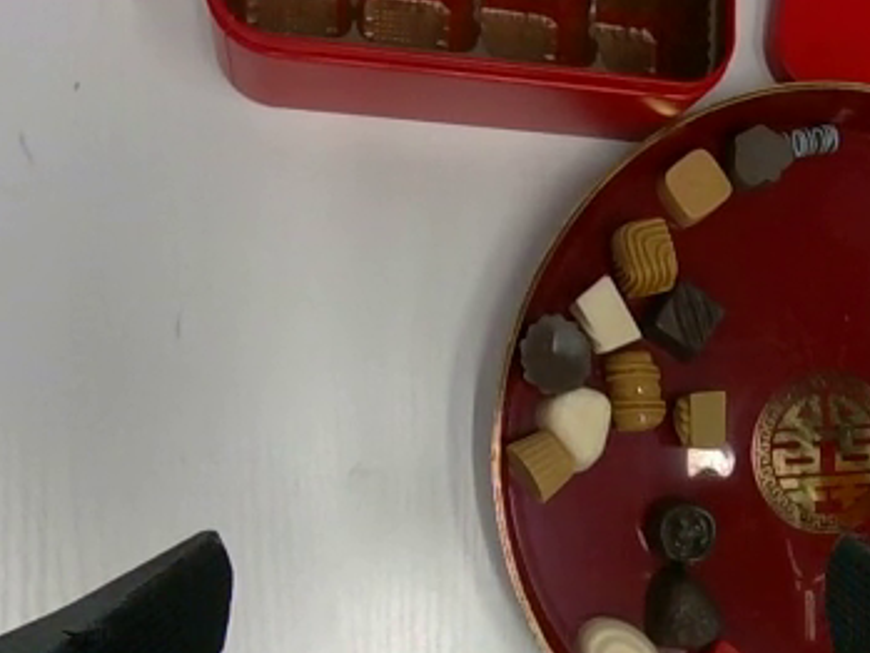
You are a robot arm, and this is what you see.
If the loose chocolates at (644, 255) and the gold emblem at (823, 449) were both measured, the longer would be the gold emblem.
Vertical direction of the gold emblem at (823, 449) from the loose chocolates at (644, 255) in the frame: down
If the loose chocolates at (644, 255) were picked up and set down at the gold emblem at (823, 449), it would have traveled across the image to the right.
